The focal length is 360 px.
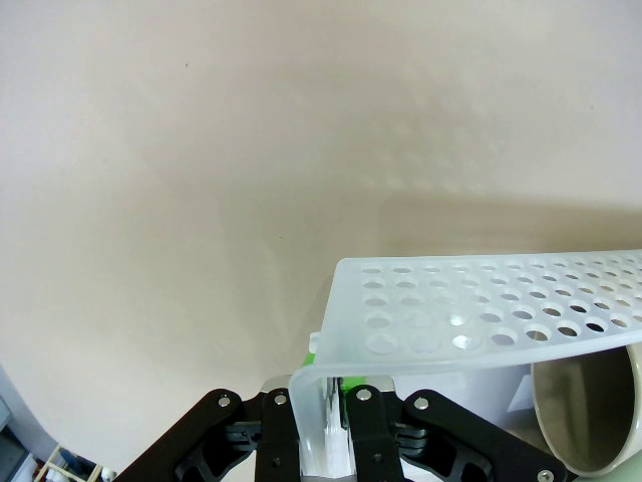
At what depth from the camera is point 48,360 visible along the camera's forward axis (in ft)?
0.855

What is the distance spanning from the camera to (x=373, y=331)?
0.102 m

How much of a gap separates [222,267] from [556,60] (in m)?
0.187

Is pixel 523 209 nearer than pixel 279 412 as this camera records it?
No

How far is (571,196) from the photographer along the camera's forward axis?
14.2 centimetres

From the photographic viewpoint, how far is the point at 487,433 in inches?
3.06

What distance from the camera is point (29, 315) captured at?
236 millimetres

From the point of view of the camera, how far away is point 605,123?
12.4 centimetres

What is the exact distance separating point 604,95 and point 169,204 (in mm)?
216

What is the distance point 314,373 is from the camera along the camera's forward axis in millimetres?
90

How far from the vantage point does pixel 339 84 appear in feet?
0.449

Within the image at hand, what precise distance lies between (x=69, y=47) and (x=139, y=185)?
8.8 cm

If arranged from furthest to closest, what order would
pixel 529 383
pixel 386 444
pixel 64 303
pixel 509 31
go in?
pixel 64 303 → pixel 529 383 → pixel 509 31 → pixel 386 444

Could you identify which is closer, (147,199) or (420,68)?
(420,68)

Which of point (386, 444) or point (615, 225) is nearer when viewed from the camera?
point (386, 444)

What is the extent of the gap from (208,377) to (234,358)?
31 millimetres

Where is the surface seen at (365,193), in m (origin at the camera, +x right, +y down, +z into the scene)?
(0.020, -0.023, 0.156)

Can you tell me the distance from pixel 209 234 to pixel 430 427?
0.134m

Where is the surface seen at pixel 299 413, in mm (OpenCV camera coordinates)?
(-6, 46, 93)

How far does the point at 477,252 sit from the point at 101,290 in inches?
8.77

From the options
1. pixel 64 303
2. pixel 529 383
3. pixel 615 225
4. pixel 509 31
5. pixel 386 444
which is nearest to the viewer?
pixel 386 444

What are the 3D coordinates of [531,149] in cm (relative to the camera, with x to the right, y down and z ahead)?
(9.2, -4.2, 13.7)

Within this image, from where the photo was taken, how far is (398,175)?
0.151 m
